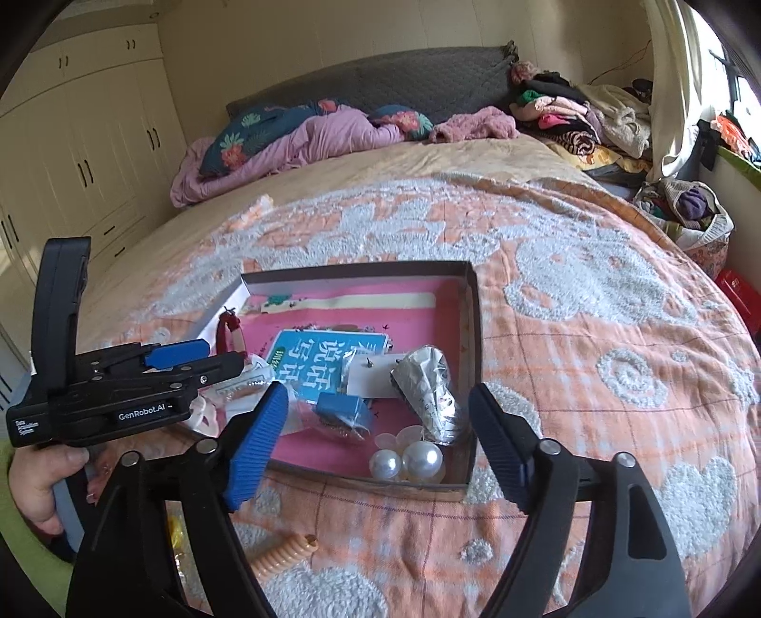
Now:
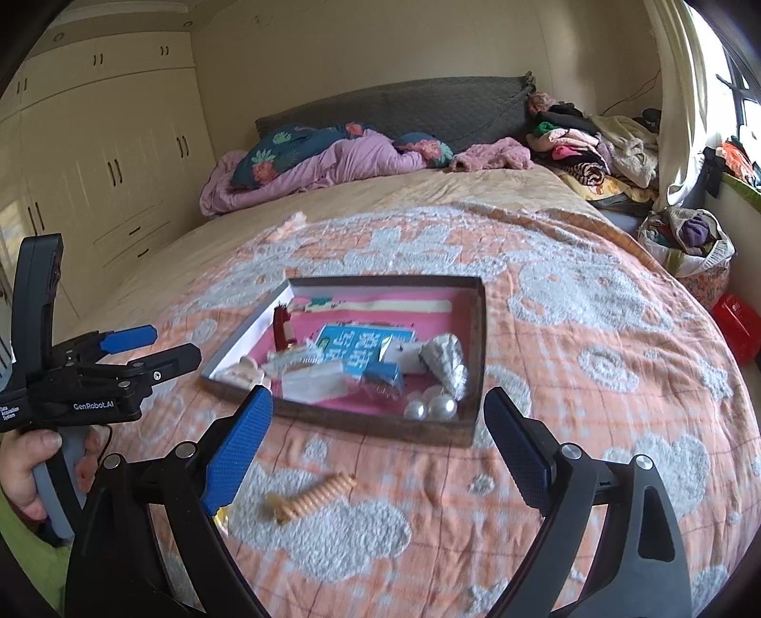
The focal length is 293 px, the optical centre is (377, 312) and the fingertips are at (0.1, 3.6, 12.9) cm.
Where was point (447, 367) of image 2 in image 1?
[429, 398]
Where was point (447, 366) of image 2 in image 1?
[429, 397]
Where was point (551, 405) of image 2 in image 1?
[569, 438]
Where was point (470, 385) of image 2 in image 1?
[460, 419]
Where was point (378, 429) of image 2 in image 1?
[341, 478]
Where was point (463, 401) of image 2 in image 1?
[451, 445]
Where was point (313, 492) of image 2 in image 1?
[270, 554]
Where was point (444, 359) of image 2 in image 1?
[425, 385]
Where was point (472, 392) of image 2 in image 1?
[463, 429]
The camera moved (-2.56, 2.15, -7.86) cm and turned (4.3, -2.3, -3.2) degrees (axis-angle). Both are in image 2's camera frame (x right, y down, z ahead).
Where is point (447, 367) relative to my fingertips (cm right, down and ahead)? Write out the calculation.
In image 1: (429, 398)
Lens distortion: small
With the camera's turn undone = (429, 398) rotated by (-4.3, 2.3, 3.2) degrees = (437, 426)
Parallax in y = 426 - 367 = 59 px
Pixels from centre = 426 - 312 = 114 px
Depth = (focal length · move down - pixels from centre · move ahead) / parallax = (293 · 2.15 - 114 · (-7.86)) / 59 = (629.95 - (-896.04)) / 59 = 1525.99 / 59 = 25.9 cm
Right of the camera ≈ 6.4 cm
Down from the camera ≈ 5.0 cm
From the fingertips = (right, down, depth) - fingertips = (6.4, 5.0, 25.9) - (0.1, 3.6, 12.9) = (6.3, 1.4, 13.0) cm
Between the fingers? no
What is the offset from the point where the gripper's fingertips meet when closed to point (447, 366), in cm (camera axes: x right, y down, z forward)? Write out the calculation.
In image 1: (429, 397)
Lens distortion: small
With the camera's turn undone = (429, 397) rotated by (-4.3, 2.3, 3.2) degrees = (437, 425)
Parallax in y = 425 - 366 = 59 px
Pixels from centre = 425 - 312 = 113 px
Depth = (focal length · move down - pixels from centre · move ahead) / parallax = (293 · 2.15 - 113 · (-7.86)) / 59 = (629.95 - (-888.18)) / 59 = 1518.13 / 59 = 25.7 cm
Right of the camera ≈ 6.4 cm
Down from the camera ≈ 4.9 cm
From the fingertips = (right, down, depth) - fingertips = (6.4, 4.9, 25.7) - (0.1, 3.6, 12.9) = (6.3, 1.3, 12.8) cm
Between the fingers? no
